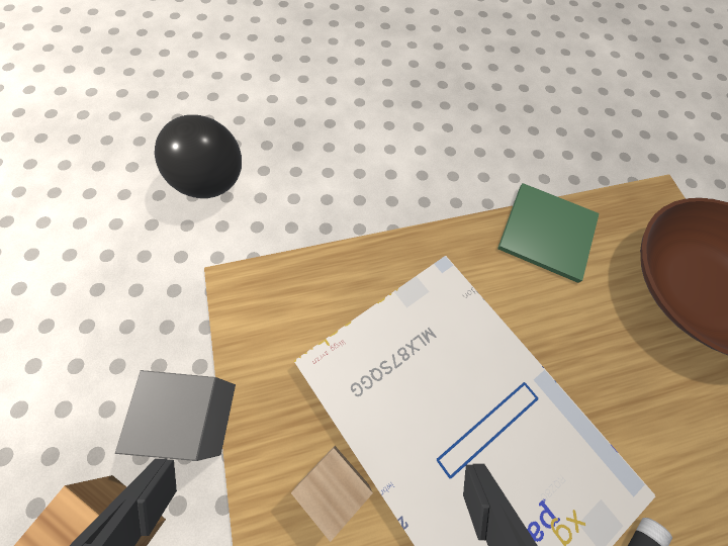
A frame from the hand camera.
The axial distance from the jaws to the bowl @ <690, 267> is 0.174 m.
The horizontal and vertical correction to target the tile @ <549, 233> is 0.154 m to the right and 0.054 m up.
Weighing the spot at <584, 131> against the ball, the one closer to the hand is the ball.
